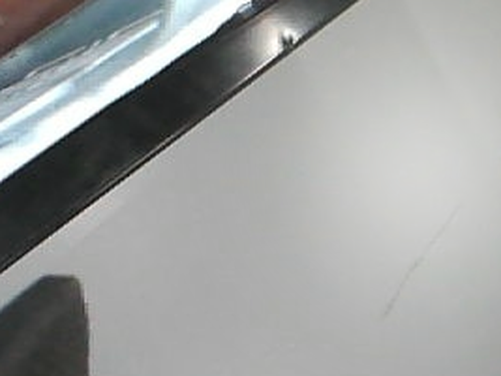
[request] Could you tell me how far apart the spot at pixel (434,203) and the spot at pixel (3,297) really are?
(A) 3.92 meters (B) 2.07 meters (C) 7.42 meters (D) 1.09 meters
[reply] (D)
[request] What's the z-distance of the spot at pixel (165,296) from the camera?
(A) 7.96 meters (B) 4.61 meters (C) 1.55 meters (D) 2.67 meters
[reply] (C)
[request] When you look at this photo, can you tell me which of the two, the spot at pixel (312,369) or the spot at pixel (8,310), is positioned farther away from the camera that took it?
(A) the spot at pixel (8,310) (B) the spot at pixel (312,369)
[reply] (B)
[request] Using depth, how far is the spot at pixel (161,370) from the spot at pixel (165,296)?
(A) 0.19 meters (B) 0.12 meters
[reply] (B)
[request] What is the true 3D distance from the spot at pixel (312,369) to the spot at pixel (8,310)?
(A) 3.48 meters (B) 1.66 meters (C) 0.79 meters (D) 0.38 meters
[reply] (B)
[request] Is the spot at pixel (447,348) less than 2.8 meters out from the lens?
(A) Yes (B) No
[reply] (A)
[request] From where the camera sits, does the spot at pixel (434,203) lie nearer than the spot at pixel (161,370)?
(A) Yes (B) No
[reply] (B)
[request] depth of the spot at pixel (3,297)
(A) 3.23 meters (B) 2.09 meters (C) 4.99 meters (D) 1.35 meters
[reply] (D)
